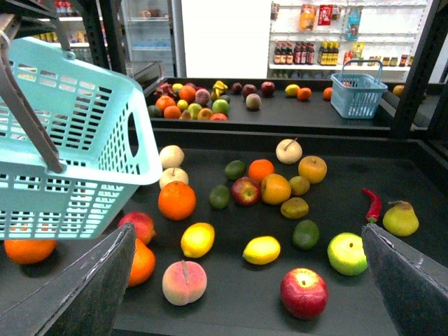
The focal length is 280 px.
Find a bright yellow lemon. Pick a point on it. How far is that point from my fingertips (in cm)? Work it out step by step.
Where the fingertips would meet: at (246, 234), depth ≈ 10.0 cm
Bright yellow lemon: at (262, 250), depth ≈ 60.7 cm
Ahead = object depth − fingertip depth = 60.7 − 10.0 = 50.7 cm
Right of the fingertips ≈ 7.4 cm
Down from the fingertips ≈ 14.9 cm
Distance = √(ahead² + right² + down²) = √(50.7² + 7.4² + 14.9²) = 53.4 cm
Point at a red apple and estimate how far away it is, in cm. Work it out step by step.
Location: (304, 292)
Edges: (287, 309), (320, 276)
Span in the image = √((320 − 287)² + (309 − 276)²) = 47 px
Actual span ≈ 8.6 cm
Depth = focal length × actual span ÷ span in the image = 280 × 8.6 ÷ 47 = 51.2 cm
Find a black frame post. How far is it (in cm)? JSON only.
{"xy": [421, 70], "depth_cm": 97.7}
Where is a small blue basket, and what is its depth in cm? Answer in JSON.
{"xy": [358, 94], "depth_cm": 149.8}
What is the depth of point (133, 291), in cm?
55.3
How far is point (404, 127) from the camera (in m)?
1.101
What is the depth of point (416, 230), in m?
0.726
